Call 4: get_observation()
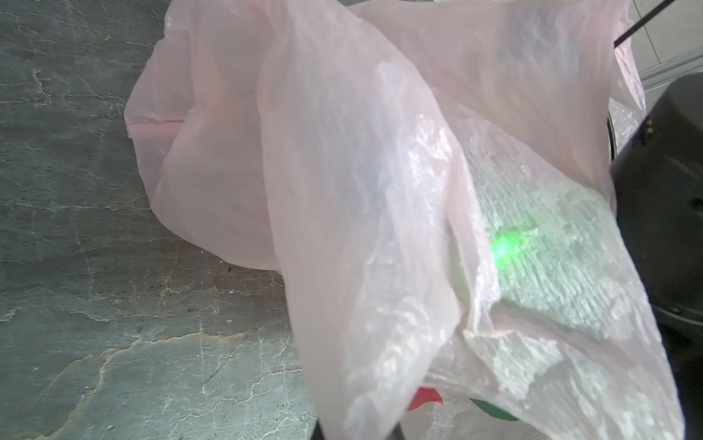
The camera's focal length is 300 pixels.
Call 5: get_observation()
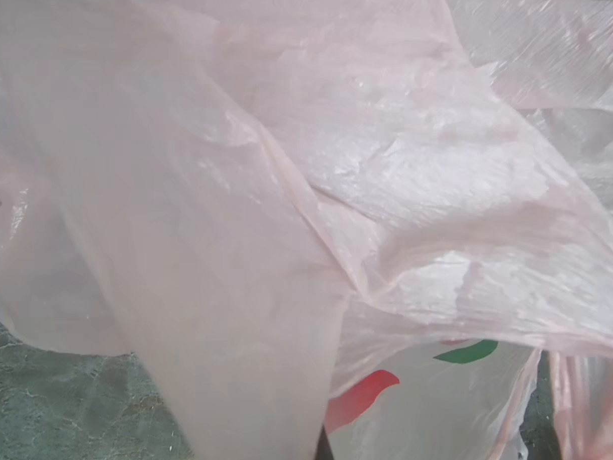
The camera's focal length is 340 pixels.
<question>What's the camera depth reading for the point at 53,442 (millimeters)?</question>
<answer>Approximately 191 mm</answer>
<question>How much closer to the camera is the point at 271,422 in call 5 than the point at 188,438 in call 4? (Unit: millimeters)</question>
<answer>121 mm</answer>
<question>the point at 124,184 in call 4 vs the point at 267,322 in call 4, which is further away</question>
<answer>The point at 267,322 in call 4</answer>
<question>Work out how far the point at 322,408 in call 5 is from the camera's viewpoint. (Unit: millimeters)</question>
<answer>Approximately 87 mm</answer>
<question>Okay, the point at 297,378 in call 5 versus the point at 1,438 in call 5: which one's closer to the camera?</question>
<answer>The point at 297,378 in call 5</answer>
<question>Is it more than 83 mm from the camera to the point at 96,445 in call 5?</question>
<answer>Yes</answer>
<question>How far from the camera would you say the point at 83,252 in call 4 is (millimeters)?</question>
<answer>Approximately 184 mm</answer>
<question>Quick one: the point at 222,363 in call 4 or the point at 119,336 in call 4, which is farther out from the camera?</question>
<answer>The point at 222,363 in call 4</answer>
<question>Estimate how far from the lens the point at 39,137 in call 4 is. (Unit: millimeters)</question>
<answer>Approximately 179 mm</answer>
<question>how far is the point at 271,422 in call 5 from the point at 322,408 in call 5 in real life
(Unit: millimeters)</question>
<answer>Approximately 14 mm</answer>
